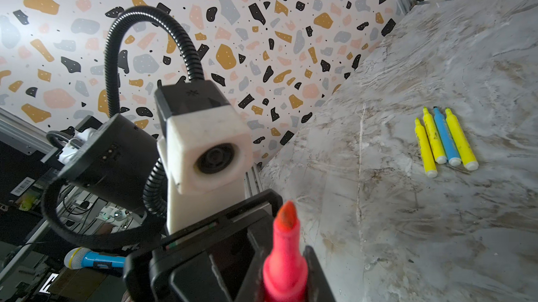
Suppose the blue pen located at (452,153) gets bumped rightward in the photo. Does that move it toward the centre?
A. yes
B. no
B
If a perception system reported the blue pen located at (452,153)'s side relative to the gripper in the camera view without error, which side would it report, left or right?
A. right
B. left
A
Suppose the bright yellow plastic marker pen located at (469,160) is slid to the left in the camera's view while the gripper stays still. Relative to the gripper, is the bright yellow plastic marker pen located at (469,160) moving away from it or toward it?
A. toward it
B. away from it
A
